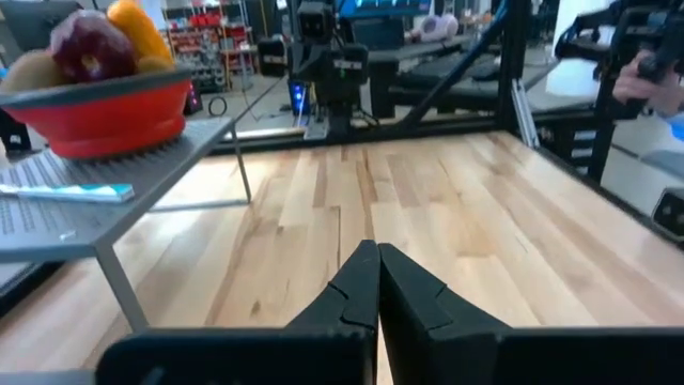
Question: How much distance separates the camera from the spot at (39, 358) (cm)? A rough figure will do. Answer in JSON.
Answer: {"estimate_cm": 29}

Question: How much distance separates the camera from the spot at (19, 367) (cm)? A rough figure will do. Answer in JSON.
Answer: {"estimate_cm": 28}

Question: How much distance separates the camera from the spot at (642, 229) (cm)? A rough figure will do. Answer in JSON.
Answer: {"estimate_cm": 33}

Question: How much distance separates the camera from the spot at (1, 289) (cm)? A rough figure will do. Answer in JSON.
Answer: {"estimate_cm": 36}

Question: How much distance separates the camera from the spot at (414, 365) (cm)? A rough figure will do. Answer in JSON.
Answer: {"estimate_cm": 7}

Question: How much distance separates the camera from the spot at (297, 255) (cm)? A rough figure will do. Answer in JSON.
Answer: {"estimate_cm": 36}

